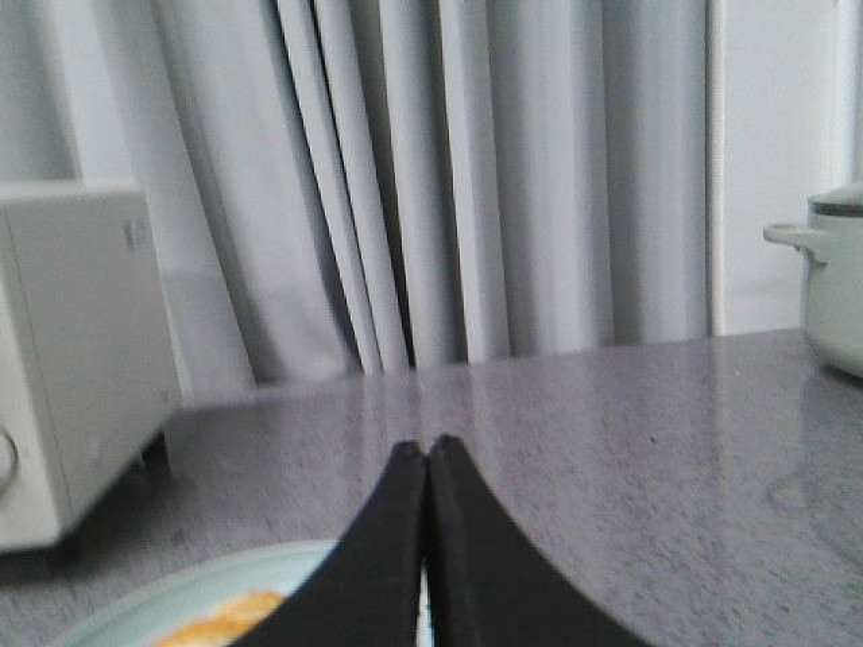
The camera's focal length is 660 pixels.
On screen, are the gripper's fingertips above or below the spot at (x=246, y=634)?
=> above
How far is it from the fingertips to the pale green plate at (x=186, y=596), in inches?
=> 9.1 in
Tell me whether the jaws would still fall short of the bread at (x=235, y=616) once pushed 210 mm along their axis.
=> no
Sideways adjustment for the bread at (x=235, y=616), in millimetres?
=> left 77 mm
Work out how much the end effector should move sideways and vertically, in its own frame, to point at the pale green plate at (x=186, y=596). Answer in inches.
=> left 4.3 in and down 6.0 in
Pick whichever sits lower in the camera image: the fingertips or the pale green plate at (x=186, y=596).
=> the pale green plate at (x=186, y=596)
